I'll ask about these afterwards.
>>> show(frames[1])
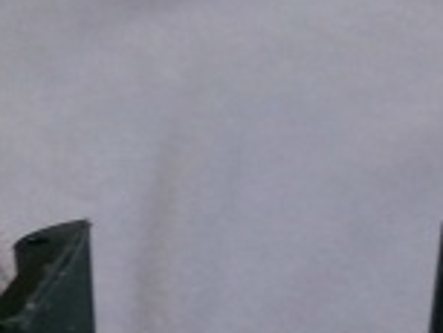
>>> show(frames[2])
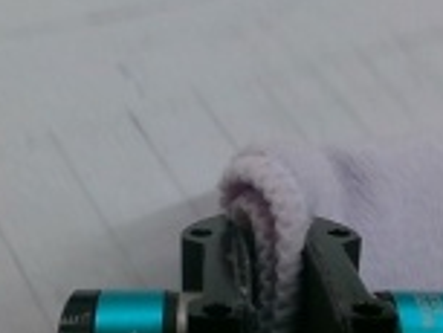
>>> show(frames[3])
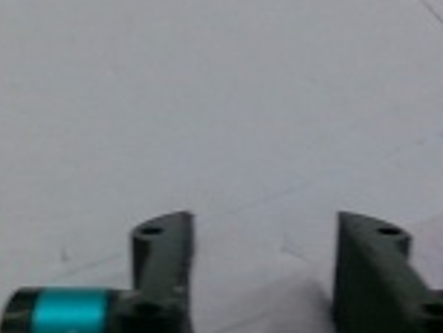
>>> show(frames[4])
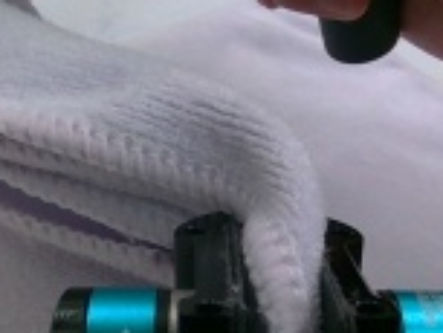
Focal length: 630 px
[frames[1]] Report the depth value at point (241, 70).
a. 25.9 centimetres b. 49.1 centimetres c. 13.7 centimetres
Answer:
a
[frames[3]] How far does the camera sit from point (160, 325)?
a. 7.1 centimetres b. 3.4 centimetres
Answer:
a
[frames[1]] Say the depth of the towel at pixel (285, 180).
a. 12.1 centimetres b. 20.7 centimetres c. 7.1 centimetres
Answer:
b
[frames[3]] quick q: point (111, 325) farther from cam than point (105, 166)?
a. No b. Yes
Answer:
a
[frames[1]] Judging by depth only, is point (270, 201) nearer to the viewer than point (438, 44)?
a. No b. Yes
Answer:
b
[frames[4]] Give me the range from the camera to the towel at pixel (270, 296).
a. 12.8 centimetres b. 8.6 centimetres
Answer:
b
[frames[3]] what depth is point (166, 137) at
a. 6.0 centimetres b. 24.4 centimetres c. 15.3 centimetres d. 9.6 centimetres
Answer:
c
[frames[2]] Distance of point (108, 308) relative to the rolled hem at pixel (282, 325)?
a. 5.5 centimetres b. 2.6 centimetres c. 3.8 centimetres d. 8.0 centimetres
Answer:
b
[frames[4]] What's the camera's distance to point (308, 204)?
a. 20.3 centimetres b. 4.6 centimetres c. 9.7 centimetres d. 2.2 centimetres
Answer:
c
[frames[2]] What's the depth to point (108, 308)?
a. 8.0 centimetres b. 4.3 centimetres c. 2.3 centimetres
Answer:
a
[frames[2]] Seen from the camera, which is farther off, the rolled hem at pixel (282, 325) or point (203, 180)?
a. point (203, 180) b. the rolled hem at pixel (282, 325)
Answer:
a
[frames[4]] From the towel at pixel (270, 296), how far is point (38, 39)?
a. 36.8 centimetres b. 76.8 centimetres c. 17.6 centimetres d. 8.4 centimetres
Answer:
d
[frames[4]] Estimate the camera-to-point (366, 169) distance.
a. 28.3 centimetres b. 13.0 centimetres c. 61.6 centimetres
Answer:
a
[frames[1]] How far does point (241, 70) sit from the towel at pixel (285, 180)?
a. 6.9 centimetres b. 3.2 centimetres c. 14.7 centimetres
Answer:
a
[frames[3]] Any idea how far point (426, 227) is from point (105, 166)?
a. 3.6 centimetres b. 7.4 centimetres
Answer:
b
